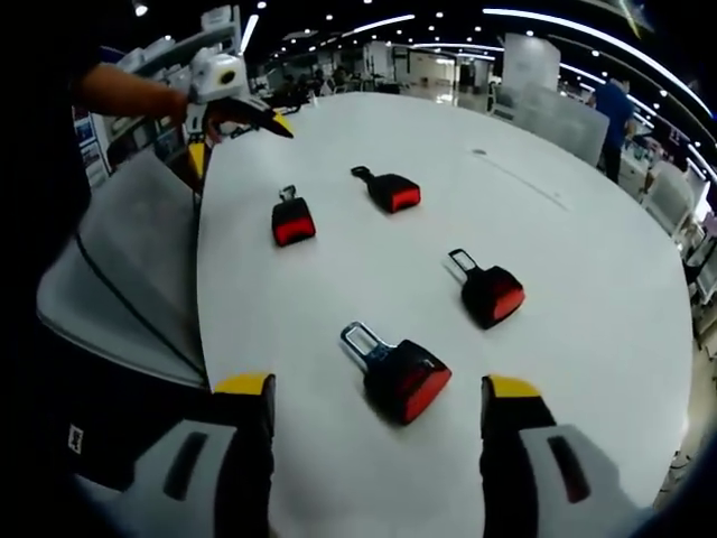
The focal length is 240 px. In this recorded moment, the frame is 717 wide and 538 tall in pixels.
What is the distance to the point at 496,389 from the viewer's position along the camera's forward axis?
2.90 inches

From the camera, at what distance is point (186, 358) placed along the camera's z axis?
0.167 m

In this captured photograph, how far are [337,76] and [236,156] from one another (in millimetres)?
5709

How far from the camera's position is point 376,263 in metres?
0.246

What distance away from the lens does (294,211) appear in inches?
10.52

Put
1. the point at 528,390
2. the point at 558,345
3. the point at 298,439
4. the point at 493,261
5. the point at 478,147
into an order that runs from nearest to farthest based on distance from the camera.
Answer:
the point at 528,390, the point at 298,439, the point at 558,345, the point at 493,261, the point at 478,147

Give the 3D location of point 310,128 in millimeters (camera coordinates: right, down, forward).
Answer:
(-186, -481, 655)

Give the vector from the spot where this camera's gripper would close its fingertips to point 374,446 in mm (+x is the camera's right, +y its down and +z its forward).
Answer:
(1, 59, 10)

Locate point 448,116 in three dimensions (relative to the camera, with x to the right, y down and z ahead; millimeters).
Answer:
(323, -633, 748)

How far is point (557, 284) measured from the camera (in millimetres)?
214

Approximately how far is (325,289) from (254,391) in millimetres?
155

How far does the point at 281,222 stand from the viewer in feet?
0.829

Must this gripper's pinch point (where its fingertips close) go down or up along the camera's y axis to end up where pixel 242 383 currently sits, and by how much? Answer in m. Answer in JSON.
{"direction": "up", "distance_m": 0.018}

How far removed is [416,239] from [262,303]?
18.2 centimetres

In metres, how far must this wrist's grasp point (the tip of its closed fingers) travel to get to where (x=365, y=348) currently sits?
0.062

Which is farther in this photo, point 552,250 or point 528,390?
point 552,250

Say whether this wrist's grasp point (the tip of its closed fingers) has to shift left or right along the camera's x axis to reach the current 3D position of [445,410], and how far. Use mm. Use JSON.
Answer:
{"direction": "right", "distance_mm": 54}

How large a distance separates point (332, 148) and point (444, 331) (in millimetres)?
475

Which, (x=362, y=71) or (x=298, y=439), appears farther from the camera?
(x=362, y=71)

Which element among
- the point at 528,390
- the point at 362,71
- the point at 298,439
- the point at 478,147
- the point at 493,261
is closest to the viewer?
the point at 528,390

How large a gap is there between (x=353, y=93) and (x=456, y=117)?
3.411 feet

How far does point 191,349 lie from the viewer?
0.633 feet

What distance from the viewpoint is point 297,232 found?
0.264 m

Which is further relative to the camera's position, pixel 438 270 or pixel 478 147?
pixel 478 147

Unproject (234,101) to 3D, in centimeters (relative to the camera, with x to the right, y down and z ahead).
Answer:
(-19.6, -25.7, 23.7)

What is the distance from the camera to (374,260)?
249 mm

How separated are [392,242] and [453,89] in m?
6.131
